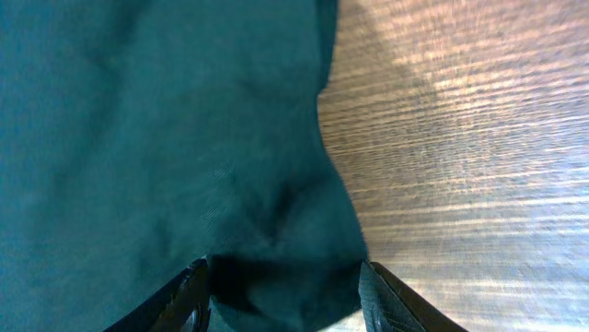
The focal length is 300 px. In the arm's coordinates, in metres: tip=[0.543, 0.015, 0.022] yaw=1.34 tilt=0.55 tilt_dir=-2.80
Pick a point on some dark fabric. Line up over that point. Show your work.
Dark fabric: at (167, 169)
Spot straight below the gripper: (312, 253)
Gap right in the picture: about -0.074 m
Gap up in the picture: about 0.034 m
Picture right, in the arm's axes = (cos(yaw), sin(yaw)) = (cos(1.34), sin(1.34)) = (0.229, 0.973)
Picture up, in the arm's axes = (-sin(yaw), cos(yaw)) = (-0.973, 0.229)
Move = gap right * picture right + gap up * picture up = -0.074 * (0.229, 0.973) + 0.034 * (-0.973, 0.229) = (-0.050, -0.064) m
Target = tip + move = (0.543, 0.015) + (-0.050, -0.064) = (0.493, -0.049) m
Length of the move = sqrt((-0.050)^2 + (-0.064)^2) = 0.081 m
Lined up to begin with (within 0.02 m)? 0.081 >= 0.02, so no
